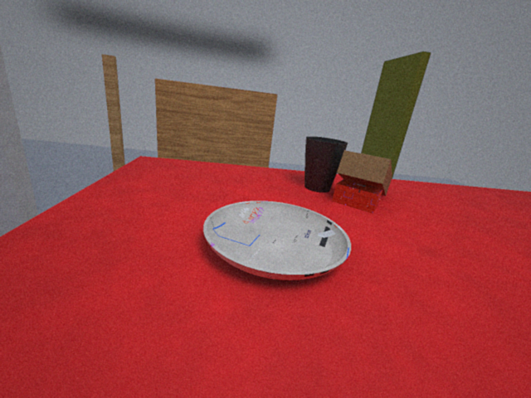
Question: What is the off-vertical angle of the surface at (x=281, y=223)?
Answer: 90 deg

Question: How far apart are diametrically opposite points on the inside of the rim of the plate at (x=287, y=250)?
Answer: 7 inches

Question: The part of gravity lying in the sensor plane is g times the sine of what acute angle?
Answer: 69 deg

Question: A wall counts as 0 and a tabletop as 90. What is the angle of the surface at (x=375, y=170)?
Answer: 22 deg

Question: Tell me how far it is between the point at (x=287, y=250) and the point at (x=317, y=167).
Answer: 11 inches

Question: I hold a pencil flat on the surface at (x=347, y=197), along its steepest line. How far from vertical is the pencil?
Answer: 0 deg

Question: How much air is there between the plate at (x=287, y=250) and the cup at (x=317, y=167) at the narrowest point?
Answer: 7 inches

